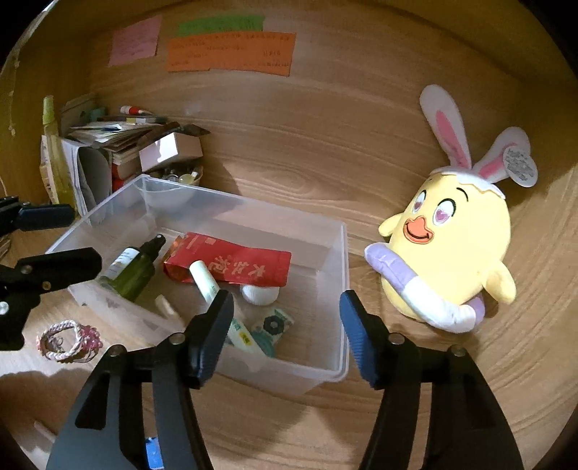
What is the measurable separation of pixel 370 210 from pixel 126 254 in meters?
0.32

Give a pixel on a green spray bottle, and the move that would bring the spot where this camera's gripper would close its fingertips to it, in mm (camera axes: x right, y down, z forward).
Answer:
(132, 265), offset (-141, -14, 41)

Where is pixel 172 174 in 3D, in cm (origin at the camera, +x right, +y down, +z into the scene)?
(-16.1, -9.4, 28.1)

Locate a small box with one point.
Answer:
(164,152)

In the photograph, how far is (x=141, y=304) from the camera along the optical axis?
0.18m

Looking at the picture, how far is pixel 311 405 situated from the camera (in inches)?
5.76

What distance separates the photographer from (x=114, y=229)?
0.20 meters

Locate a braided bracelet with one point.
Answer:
(68, 340)

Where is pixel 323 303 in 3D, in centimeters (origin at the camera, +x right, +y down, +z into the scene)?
(3.8, 6.2, 21.2)

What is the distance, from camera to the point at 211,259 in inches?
8.49

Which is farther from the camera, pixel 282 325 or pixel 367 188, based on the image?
pixel 367 188

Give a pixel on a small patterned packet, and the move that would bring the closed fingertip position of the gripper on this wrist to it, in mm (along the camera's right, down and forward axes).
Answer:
(285, 317), offset (-1, 34, 66)

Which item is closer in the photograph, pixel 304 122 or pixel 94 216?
pixel 94 216

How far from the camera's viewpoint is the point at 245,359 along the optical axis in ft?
0.36

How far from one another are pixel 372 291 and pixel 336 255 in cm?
9.4

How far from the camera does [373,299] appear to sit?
250 mm

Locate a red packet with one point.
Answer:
(228, 264)

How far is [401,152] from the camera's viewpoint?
250 mm

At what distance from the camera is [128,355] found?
0.06 meters

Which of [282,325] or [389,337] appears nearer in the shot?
[389,337]

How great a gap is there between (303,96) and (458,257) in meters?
0.26

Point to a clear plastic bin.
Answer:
[317, 376]

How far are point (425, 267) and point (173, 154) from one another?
0.32 meters
